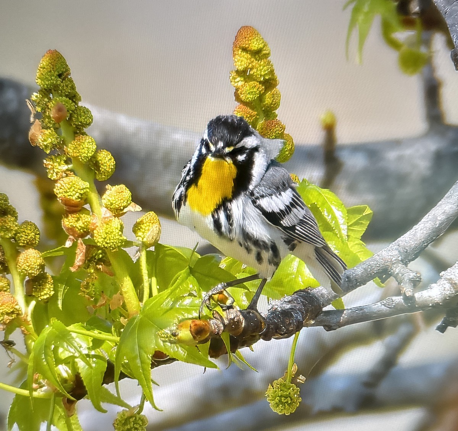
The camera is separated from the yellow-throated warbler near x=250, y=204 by 11 inches.
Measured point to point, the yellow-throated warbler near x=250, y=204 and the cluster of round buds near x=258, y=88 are 2 inches apart.
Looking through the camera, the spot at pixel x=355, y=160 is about 13 inches away.
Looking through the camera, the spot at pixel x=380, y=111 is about 12 inches away.
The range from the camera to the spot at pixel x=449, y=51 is 12 inches.
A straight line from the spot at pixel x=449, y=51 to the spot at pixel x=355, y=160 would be 3 inches long.
